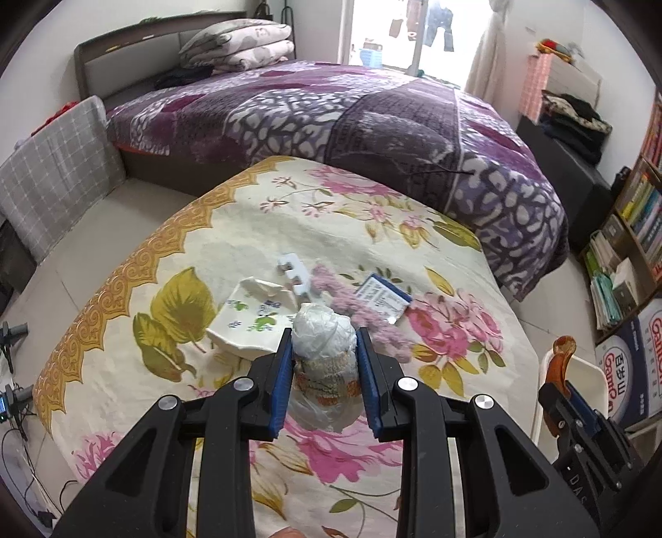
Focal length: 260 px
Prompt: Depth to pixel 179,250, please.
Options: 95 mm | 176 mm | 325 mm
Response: 325 mm

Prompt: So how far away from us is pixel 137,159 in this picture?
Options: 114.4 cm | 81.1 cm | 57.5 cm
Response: 81.1 cm

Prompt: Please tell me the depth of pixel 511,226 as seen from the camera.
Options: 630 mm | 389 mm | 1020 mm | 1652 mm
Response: 389 mm

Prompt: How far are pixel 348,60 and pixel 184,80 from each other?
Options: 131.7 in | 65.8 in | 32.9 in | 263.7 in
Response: 65.8 in

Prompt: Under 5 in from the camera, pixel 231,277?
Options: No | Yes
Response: No

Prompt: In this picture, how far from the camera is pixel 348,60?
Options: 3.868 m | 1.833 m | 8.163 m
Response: 1.833 m

